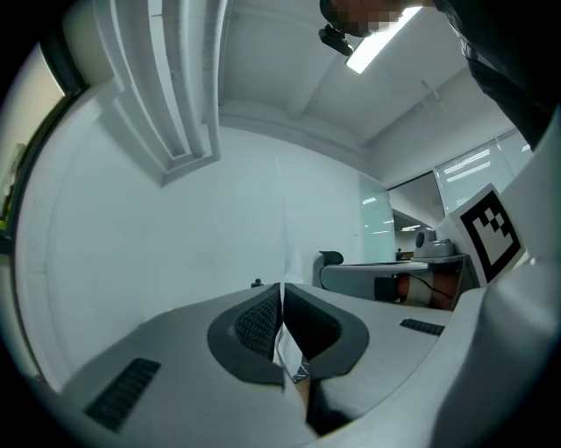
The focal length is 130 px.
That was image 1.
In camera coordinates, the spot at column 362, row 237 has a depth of 5.6 ft.
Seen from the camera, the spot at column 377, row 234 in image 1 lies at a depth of 6.0 ft.
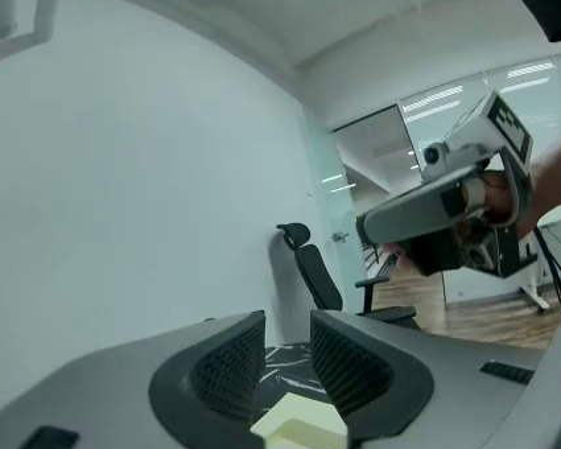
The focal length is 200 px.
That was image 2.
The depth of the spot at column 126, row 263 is 2.0 ft.
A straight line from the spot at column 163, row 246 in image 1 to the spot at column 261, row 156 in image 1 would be 4.6 ft long.
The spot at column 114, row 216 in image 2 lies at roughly 2.0 ft from the camera.
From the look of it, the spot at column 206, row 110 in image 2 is 3.4 ft from the camera.
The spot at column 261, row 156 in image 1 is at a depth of 4.8 ft.
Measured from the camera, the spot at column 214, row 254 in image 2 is 3.0 ft away.
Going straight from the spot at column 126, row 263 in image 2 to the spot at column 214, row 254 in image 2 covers 1.3 ft.
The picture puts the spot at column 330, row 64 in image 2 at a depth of 6.7 ft.
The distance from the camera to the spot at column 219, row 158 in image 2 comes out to 3.4 ft.
